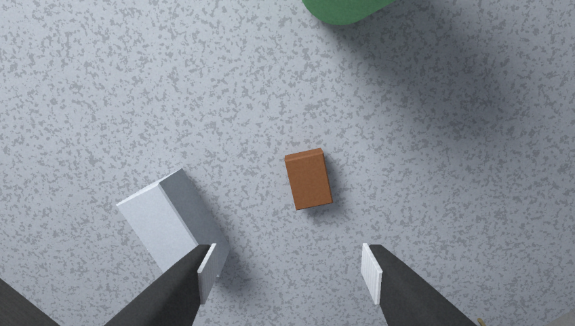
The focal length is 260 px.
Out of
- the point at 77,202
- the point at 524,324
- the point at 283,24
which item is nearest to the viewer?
the point at 283,24

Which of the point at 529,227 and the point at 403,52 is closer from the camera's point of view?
the point at 403,52

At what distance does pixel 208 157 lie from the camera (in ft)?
0.587

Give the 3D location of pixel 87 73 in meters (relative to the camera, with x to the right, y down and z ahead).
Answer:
(-0.127, -0.057, 0.167)

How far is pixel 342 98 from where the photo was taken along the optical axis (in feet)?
0.554

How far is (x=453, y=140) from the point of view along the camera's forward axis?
175 mm

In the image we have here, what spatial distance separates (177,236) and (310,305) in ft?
0.391

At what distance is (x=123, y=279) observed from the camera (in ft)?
0.664

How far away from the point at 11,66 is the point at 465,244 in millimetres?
331

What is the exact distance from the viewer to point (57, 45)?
16.3 cm

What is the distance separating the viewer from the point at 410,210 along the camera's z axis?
187 millimetres

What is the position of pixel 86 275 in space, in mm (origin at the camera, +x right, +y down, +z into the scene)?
(-155, 87, 202)

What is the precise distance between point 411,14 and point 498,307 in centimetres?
22.7

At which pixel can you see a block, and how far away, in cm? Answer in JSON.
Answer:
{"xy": [308, 178], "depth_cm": 16.5}

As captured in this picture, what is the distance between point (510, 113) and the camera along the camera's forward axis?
0.170 m

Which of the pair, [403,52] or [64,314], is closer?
[403,52]

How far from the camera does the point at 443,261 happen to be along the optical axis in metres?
0.196

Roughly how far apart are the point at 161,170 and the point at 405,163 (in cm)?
16.8
